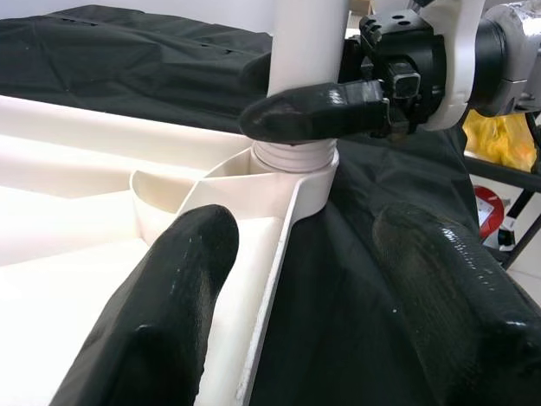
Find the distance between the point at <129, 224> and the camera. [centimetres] ~19.2 cm
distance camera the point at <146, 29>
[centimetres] ~47.8 cm
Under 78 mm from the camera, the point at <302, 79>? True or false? false
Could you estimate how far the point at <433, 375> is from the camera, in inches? ~2.7 in
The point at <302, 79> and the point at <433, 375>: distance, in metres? ~0.153 m
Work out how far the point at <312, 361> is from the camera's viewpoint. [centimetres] ~15.9 cm
